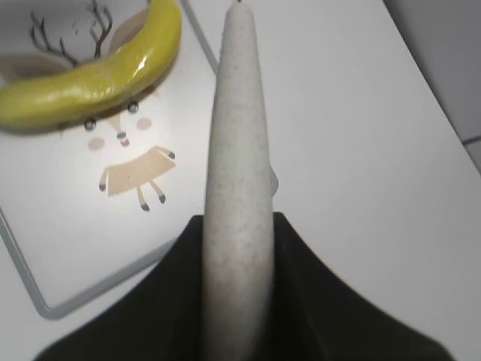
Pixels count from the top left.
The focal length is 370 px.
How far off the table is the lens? 32.8 cm
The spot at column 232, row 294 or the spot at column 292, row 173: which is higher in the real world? The spot at column 232, row 294
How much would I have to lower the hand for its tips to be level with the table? 20.6 cm
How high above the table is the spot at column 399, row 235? 0.0 cm
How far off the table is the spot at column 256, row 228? 23.6 cm
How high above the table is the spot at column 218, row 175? 22.8 cm
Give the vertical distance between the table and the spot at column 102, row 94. 3.4 cm
